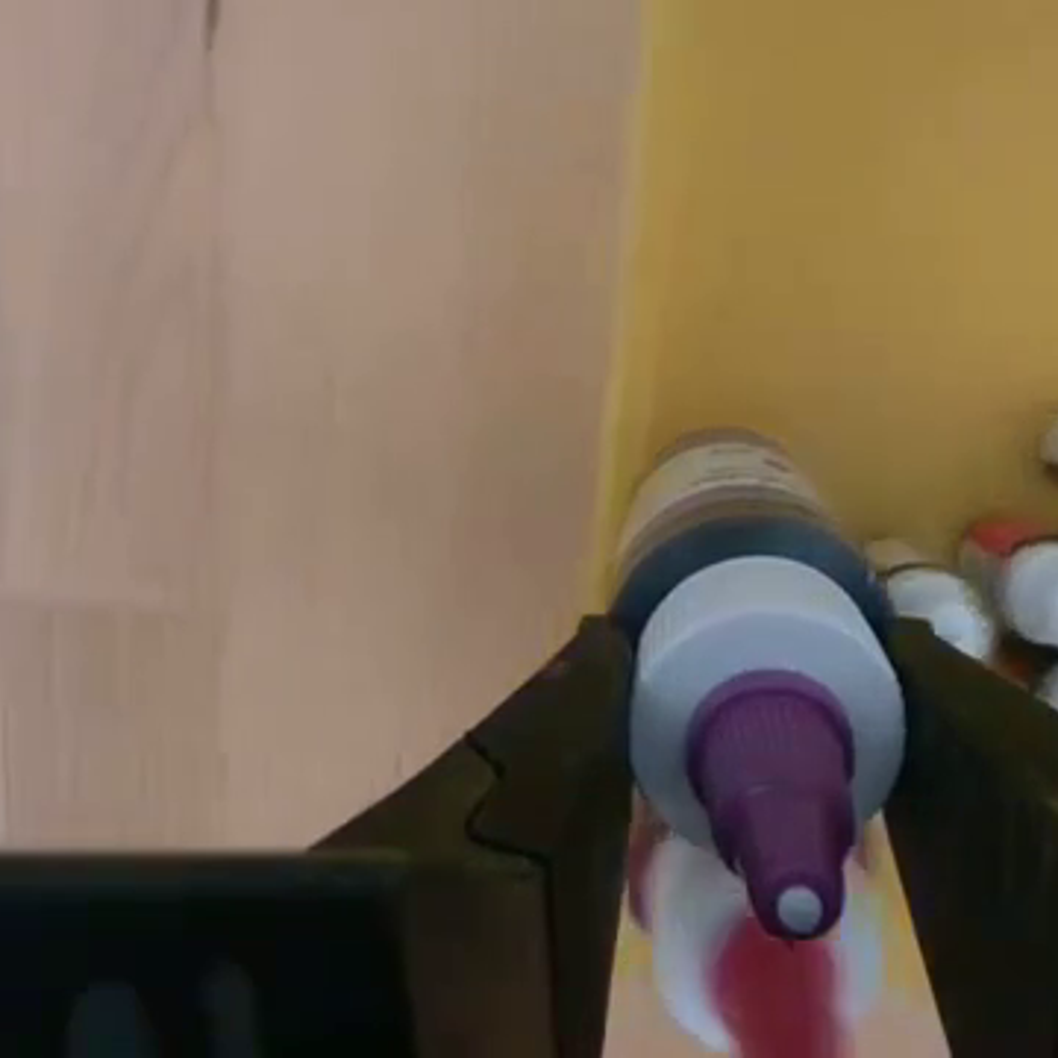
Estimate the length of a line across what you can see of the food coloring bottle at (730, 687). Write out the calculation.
True size ≈ 2.5 cm
Opposite edges: (632, 700), (892, 668)
Size in the image = √((892 − 632)² + (700 − 668)²) = 262 px
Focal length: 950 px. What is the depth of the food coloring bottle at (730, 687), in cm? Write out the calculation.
Distance from the camera = focal length × true size ÷ size in the image = 950 × 2.5 ÷ 262 = 9.1 cm
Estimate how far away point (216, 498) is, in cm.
19.0
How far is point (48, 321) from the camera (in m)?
0.18
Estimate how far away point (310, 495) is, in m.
0.19
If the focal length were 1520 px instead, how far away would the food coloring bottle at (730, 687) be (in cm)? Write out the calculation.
Distance from the camera = focal length × true size ÷ size in the image = 1520 × 2.5 ÷ 262 = 14.5 cm
